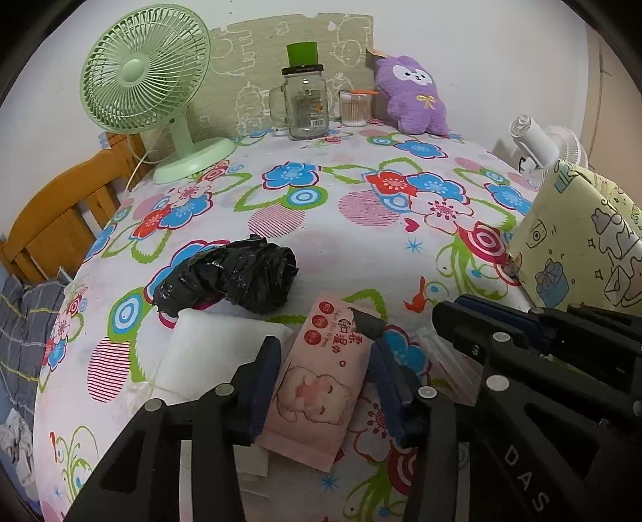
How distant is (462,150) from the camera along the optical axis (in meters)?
0.342

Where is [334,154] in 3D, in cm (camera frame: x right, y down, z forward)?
(1.6, -18.0, 32.0)

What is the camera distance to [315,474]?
89mm

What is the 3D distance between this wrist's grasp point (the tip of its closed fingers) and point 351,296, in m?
0.040

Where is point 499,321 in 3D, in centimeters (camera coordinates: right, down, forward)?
(7.4, 1.7, 8.4)

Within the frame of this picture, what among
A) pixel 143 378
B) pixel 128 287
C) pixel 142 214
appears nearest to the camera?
pixel 143 378

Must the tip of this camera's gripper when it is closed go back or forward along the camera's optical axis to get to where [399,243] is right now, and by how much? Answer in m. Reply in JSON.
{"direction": "forward", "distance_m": 0.055}

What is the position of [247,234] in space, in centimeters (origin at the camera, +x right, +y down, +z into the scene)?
(-6.7, -4.0, 20.7)

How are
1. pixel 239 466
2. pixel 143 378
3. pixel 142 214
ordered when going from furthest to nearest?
pixel 142 214 > pixel 143 378 > pixel 239 466

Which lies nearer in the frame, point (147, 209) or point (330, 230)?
point (330, 230)

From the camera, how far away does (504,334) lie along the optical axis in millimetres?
77

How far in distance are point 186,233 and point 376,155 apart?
0.870ft

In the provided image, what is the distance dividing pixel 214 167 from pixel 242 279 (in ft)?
0.991

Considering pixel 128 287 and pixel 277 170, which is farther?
pixel 277 170

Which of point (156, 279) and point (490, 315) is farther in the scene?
point (156, 279)

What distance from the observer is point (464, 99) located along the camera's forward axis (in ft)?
1.511

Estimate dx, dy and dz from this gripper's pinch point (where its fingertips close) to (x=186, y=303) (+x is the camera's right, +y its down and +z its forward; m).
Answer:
(-0.087, -0.020, 0.009)

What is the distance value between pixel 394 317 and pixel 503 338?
0.074 metres

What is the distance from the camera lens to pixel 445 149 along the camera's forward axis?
0.337 metres

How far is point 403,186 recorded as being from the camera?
0.247 meters

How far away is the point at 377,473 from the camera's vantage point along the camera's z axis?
0.087 metres

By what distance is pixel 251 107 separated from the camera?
0.423m

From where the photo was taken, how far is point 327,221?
0.688 ft

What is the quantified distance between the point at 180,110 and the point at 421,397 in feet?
1.377

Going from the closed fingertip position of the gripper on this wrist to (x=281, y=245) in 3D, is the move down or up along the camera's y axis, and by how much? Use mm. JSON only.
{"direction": "up", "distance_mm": 63}

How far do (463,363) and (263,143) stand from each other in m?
0.448

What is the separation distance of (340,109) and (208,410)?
21.36 inches
